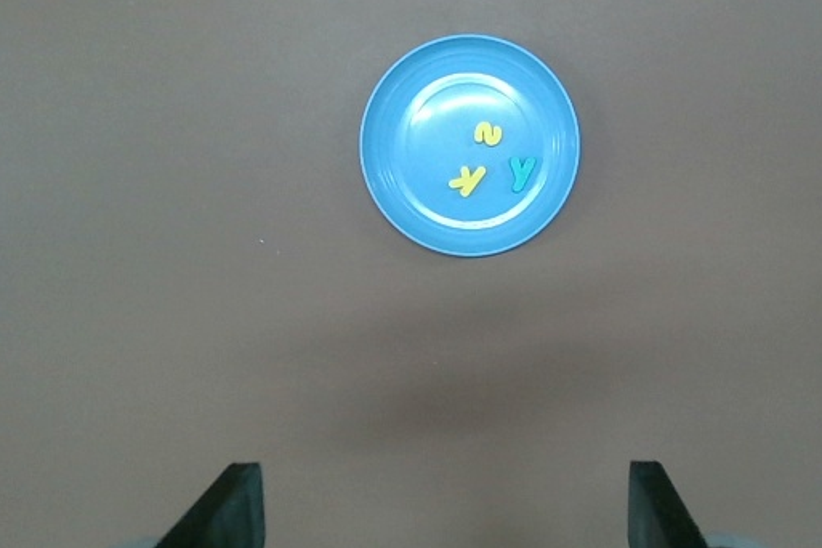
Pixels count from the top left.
To get the tool pointing straight at the blue plate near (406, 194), which way do I go and by how much? I need it in millimeters. Reply in plain English.
Move 66 millimeters to the left and 69 millimeters up to align with the blue plate.

How far ahead of the fingertips is the blue plate, measured along the gripper's pointing direction? I need it in millimeters. Reply in plain English.
Still 420 millimeters.

